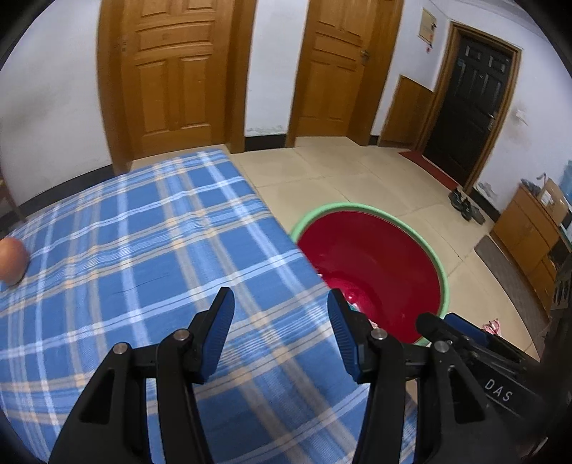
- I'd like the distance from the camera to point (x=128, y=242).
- Estimated at 21.2 cm.
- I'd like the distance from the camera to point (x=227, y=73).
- Estimated at 121.7 cm.
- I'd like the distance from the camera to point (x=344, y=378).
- Estimated at 14.9 cm.
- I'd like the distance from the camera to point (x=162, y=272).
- Estimated at 19.5 cm.
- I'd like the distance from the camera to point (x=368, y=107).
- Estimated at 179.1 cm.
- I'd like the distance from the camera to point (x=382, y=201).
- Estimated at 135.6 cm.
